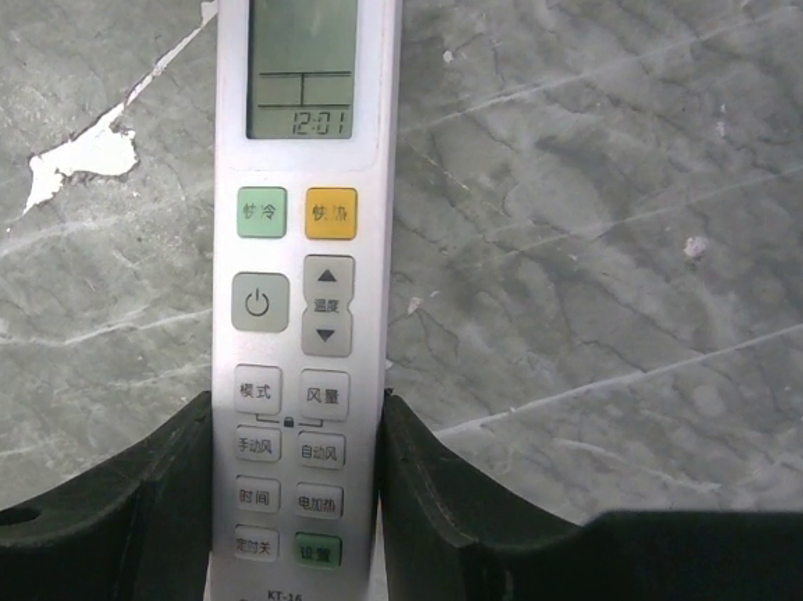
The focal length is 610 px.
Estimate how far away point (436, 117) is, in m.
0.141
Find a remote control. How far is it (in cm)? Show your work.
Pixel: (308, 209)
Edges: (213, 310), (386, 318)
Size in pixels = √((386 − 213)² + (318 − 310)²) = 173 px
Real size ≈ 3.5 cm
Depth = focal length × real size / size in pixels = 610 × 3.5 / 173 = 12.3 cm
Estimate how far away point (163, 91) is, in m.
0.144
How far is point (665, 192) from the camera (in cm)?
14.1
